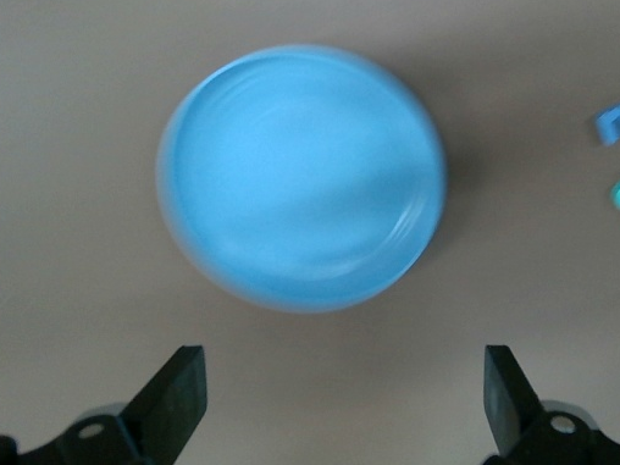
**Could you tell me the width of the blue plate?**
Best guess: 7.7 inches.

